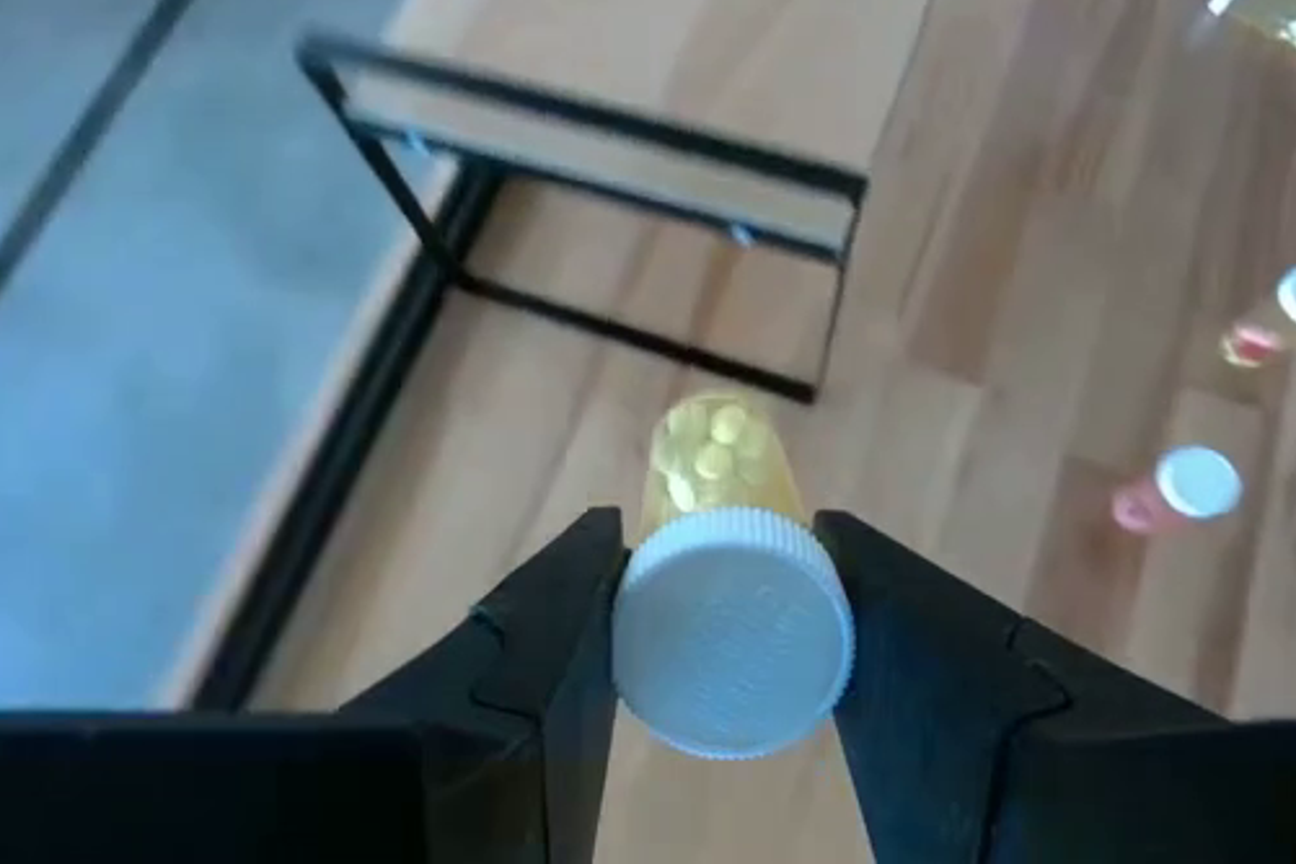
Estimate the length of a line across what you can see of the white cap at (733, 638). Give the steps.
Physical span ≈ 2.6 cm
Edge pixels: (733, 508), (733, 756)
Apparent span = 756 - 508 = 248 px
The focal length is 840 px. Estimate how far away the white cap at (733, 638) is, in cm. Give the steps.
Depth = focal length × physical span / apparent span = 840 × 2.6 / 248 = 8.8 cm
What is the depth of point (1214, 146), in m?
0.430
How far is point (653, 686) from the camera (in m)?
0.085
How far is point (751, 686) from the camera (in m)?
0.084
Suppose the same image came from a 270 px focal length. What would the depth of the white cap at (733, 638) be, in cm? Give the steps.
Depth = focal length × physical span / apparent span = 270 × 2.6 / 248 = 2.8 cm
